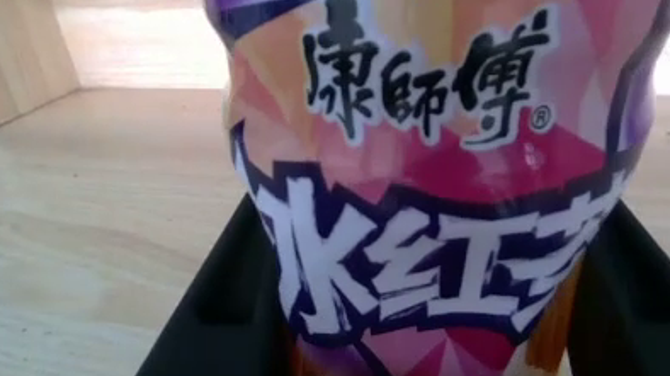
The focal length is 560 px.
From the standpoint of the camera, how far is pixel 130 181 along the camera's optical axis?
1.245ft

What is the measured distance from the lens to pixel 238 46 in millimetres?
66

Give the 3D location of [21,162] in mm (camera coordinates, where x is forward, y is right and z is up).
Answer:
(437, -231, 19)

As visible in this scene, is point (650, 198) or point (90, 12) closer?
point (650, 198)

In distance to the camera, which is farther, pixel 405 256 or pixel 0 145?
pixel 0 145

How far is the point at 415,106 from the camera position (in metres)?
0.059

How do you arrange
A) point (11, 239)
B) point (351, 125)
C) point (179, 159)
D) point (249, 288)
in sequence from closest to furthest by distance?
point (351, 125) → point (249, 288) → point (11, 239) → point (179, 159)

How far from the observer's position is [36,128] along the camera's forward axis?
504 mm

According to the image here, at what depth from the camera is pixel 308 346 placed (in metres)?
0.083

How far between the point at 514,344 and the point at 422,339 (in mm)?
14

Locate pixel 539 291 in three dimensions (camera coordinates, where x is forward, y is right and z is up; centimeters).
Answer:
(7.3, 2.8, -1.4)

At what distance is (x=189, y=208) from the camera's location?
0.338 m

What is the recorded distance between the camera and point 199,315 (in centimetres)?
8.5

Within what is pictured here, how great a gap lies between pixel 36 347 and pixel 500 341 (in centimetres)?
23.5

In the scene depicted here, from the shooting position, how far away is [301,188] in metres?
0.069

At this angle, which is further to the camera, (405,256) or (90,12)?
(90,12)

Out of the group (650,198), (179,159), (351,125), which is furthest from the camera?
(179,159)

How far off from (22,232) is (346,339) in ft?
1.052

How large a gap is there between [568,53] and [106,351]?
0.234 meters

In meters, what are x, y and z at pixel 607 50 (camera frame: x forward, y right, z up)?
(0.058, 0.030, 0.015)

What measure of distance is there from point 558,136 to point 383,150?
0.020 meters

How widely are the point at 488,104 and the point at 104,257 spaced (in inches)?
11.14

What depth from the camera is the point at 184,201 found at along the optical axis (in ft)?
1.133
